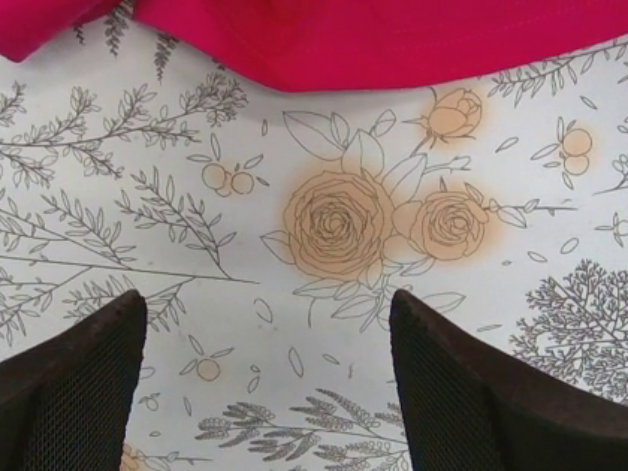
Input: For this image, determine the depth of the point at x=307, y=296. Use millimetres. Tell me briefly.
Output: It's roughly 224 mm from the lens.
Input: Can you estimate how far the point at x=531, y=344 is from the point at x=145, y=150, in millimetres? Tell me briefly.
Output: approx 163 mm
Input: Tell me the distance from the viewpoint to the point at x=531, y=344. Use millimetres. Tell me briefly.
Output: It's about 231 mm away.
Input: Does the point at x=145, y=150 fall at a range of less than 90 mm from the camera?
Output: No.
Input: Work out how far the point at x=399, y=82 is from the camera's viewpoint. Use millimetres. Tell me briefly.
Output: Close to 201 mm.
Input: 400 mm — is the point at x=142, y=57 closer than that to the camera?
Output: Yes.
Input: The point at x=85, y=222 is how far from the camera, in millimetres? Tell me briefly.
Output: 216 mm.
